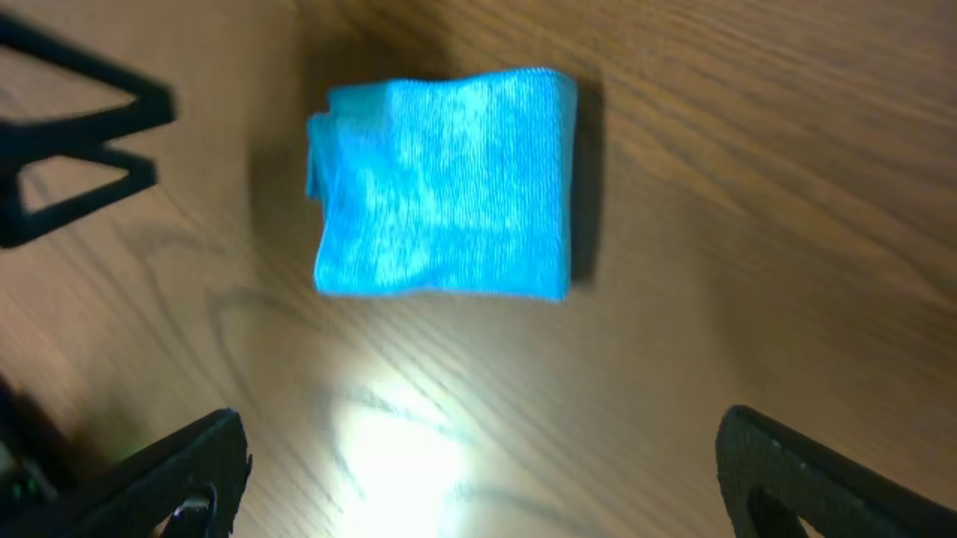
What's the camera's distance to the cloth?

about 0.258 meters

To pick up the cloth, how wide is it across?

about 0.109 meters

